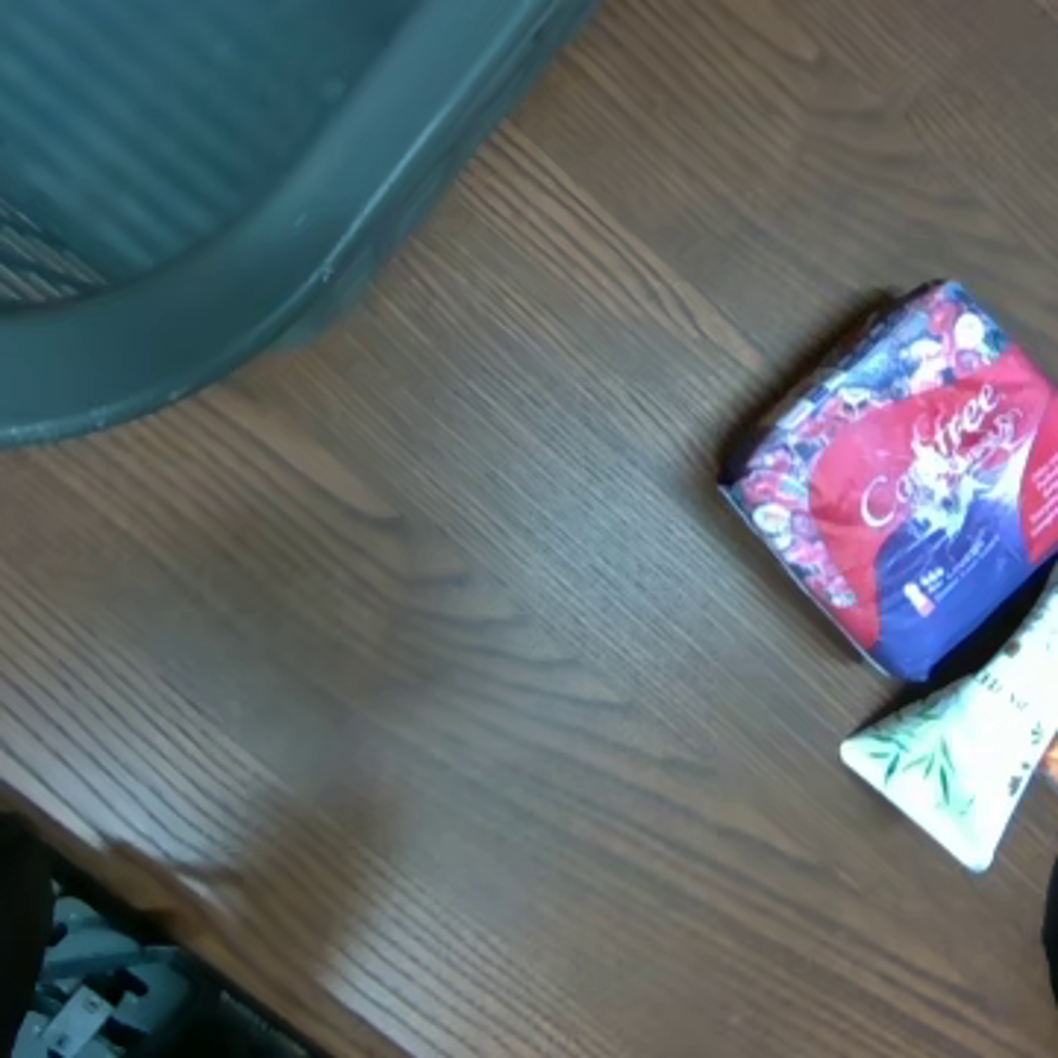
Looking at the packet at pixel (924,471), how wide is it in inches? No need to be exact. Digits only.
5
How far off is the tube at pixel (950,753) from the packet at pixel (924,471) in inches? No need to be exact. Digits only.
5
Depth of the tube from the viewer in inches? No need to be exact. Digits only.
16
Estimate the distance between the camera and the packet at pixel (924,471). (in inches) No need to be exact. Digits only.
15
